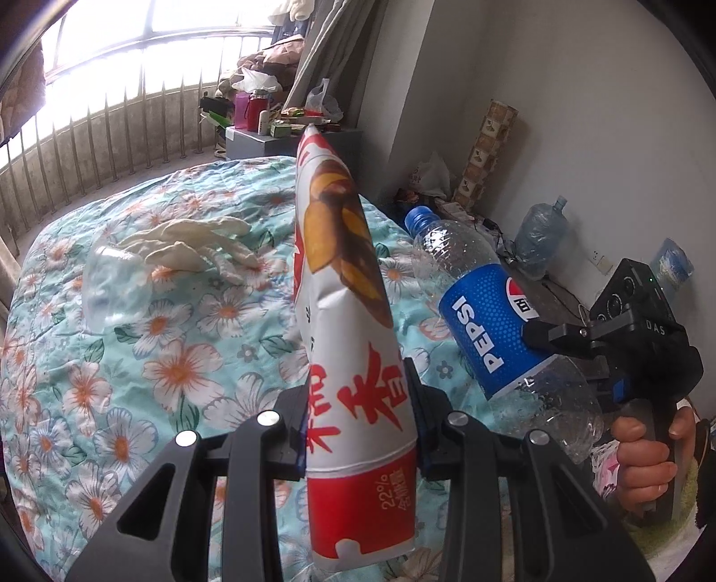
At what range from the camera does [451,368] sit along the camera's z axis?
0.862ft

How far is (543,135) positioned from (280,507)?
1.927m

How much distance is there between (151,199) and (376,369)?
1.500ft

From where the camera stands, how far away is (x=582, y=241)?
126.4cm

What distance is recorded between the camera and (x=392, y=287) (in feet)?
1.032

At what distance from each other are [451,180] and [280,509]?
73.92 inches

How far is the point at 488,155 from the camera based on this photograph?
4.244 feet

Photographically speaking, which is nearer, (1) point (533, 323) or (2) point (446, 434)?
(2) point (446, 434)

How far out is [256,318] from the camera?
253mm

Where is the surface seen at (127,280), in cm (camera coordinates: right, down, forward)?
(-27.2, -2.6, 23.9)

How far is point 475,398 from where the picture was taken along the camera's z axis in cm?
24.8

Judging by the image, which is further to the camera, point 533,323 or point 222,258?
point 222,258

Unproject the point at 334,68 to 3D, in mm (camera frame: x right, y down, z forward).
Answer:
(-133, -1292, 1107)

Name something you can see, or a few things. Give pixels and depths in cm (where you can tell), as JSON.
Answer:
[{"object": "white glove", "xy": [202, 246], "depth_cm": 26.6}, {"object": "clear plastic cup", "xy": [112, 287]}, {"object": "red-and-white snack bag", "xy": [345, 291], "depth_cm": 8.4}, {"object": "floral bed quilt", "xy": [157, 358], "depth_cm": 19.6}, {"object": "large water jug", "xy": [539, 237]}, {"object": "balcony railing", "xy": [112, 134]}]

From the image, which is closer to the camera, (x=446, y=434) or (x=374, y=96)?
(x=446, y=434)

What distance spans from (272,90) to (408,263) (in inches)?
47.88

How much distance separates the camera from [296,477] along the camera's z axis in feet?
0.222

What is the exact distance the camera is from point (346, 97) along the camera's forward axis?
129.6cm
